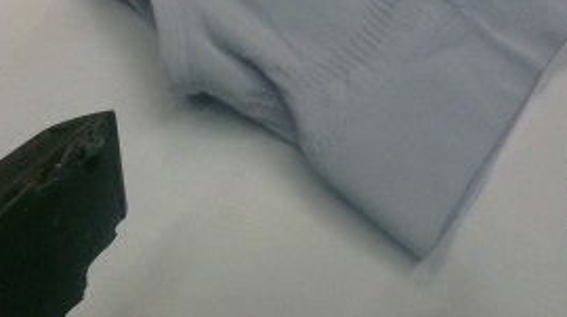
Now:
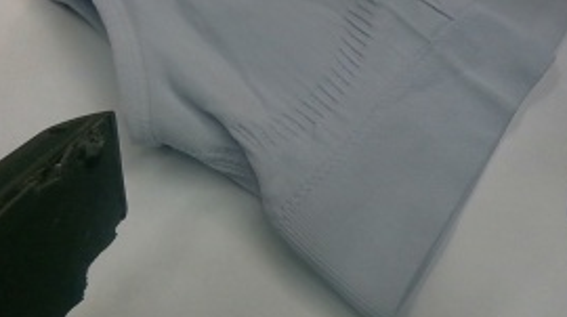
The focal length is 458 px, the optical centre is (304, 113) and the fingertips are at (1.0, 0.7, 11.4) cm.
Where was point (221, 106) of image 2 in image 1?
[258, 52]
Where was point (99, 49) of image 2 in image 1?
[133, 23]
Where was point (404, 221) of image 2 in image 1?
[439, 162]
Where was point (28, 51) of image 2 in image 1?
[64, 24]
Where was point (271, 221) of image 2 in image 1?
[308, 156]
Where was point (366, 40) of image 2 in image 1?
[395, 3]
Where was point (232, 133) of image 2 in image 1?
[269, 76]
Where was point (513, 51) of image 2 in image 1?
[538, 17]
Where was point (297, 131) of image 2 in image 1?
[331, 77]
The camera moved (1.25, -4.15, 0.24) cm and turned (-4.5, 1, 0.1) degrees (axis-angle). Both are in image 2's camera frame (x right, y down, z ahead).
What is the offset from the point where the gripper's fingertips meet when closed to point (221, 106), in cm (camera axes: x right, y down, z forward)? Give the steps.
In image 1: (258, 52)
Lens distortion: small
Corrected for the turn = (258, 52) rotated by (4.5, -1, -0.1) degrees = (249, 15)
Disparity in y = 15 - 106 = -91 px
Pixels from centre = 15 - 113 = -98 px
Depth = (focal length · move down - pixels from centre · move ahead) / disparity = (458 · (-4.15) - (-98) · 0.24) / (-91) = (-1900.7 - (-23.52)) / (-91) = -1877.18 / (-91) = 20.6 cm
Right of the camera = (x - centre x) · depth / focal length = (221 - 304) · 20.6 / 458 = -3.7 cm
Down from the camera = (y - centre y) · depth / focal length = (106 - 113) · 20.6 / 458 = -0.3 cm
From the fingertips = (right, down, depth) - fingertips = (-3.7, -0.3, 20.6) - (1.0, 0.7, 11.4) = (-4.7, -1.0, 9.2) cm
Between the fingers? no
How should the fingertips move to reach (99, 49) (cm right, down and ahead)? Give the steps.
In image 1: (133, 23)
Lens distortion: small
Corrected for the turn = (133, 23) rotated by (4.5, -1, -0.1) degrees = (120, -15)
Disparity in y = -15 - 49 = -64 px
Pixels from centre = -15 - 113 = -128 px
Depth = (focal length · move down - pixels from centre · move ahead) / disparity = (458 · (-4.15) - (-128) · 0.24) / (-64) = (-1900.7 - (-30.72)) / (-64) = -1869.98 / (-64) = 29.2 cm
Right of the camera = (x - centre x) · depth / focal length = (99 - 304) · 29.2 / 458 = -13.1 cm
Down from the camera = (y - centre y) · depth / focal length = (49 - 113) · 29.2 / 458 = -4.1 cm
From the fingertips = (right, down, depth) - fingertips = (-13.1, -4.1, 29.2) - (1.0, 0.7, 11.4) = (-14.1, -4.8, 17.8) cm
Between the fingers? no
